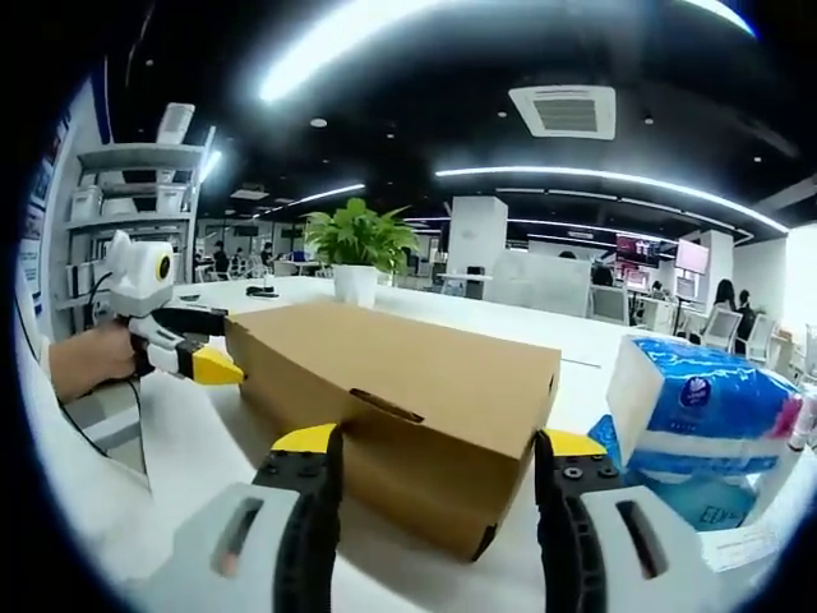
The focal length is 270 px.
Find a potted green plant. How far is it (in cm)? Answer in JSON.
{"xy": [361, 242], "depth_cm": 75.1}
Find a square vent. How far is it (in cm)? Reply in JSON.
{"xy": [568, 111], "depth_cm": 174.0}
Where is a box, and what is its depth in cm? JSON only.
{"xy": [441, 408], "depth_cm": 10.7}
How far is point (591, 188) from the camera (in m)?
3.879
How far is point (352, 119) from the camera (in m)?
2.563
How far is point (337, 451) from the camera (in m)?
0.094
